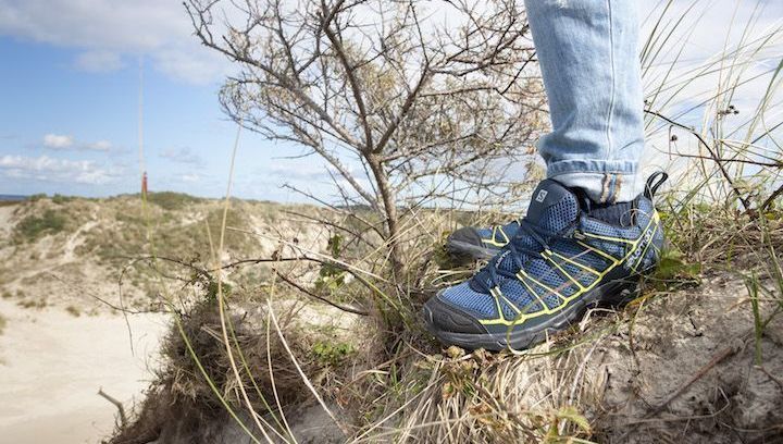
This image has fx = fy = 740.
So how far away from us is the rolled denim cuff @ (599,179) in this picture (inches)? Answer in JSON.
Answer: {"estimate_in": 34.7}
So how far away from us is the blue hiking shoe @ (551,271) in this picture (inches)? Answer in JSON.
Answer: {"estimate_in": 35.6}
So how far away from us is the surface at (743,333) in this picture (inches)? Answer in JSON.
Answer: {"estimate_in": 30.7}
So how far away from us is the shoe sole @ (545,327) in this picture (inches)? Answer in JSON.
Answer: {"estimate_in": 34.5}
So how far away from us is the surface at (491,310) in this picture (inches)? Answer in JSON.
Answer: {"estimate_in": 34.7}
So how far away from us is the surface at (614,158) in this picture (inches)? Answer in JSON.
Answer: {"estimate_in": 34.7}
